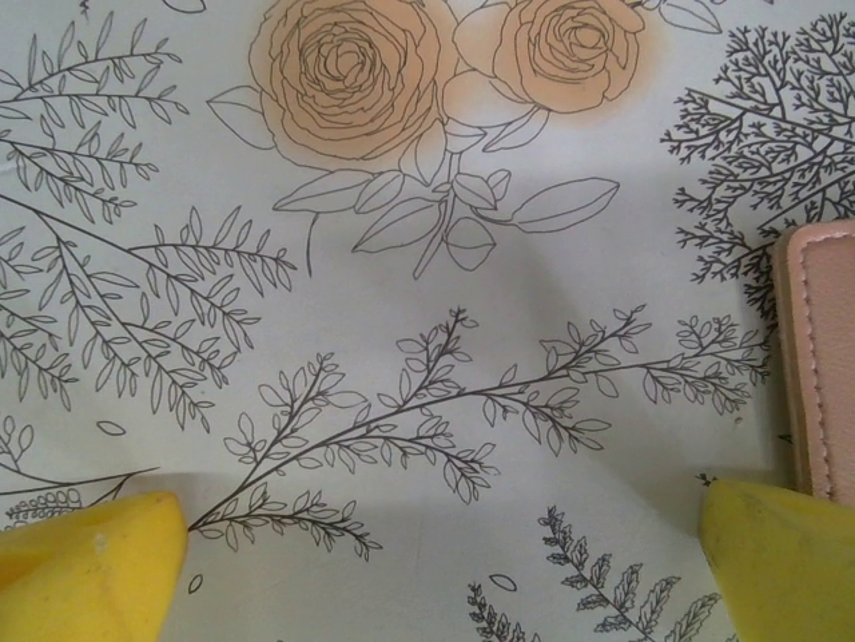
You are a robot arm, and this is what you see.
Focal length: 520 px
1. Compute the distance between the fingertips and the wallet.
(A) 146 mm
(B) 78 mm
(B)
